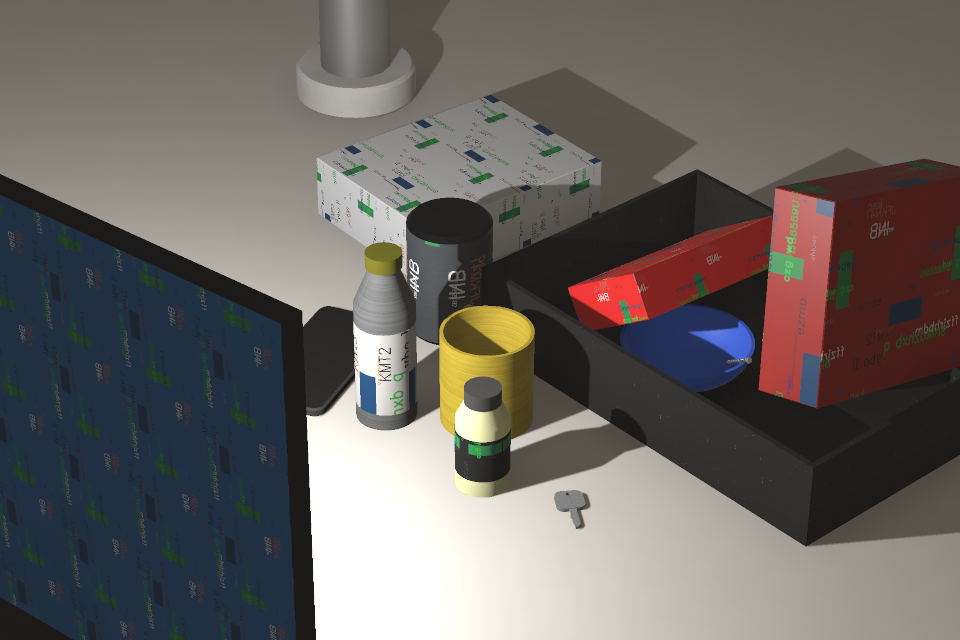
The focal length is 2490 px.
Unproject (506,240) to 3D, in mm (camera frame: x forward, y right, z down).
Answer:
(2269, 24, -72)

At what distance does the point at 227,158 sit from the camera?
2427mm

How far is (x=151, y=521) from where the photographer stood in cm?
154.9

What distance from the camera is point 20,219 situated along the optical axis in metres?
1.497

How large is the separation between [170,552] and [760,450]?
1.808 feet

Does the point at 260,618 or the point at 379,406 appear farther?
the point at 379,406

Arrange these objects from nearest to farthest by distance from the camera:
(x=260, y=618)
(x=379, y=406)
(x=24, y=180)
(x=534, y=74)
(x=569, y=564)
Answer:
(x=260, y=618)
(x=569, y=564)
(x=379, y=406)
(x=24, y=180)
(x=534, y=74)

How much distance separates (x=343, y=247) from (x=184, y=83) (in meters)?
0.370

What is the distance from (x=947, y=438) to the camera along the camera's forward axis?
1.994 meters

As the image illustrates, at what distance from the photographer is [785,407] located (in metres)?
2.069

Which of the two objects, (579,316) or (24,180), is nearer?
(579,316)

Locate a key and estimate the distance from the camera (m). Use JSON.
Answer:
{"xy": [570, 504], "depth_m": 1.956}

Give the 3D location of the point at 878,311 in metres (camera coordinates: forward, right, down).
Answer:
(1.932, 0.309, -0.007)

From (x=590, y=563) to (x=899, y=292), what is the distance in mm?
323

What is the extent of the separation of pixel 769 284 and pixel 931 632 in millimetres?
292

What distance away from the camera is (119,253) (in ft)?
4.751

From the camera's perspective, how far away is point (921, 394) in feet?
6.843

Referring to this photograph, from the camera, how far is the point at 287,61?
8.535 feet
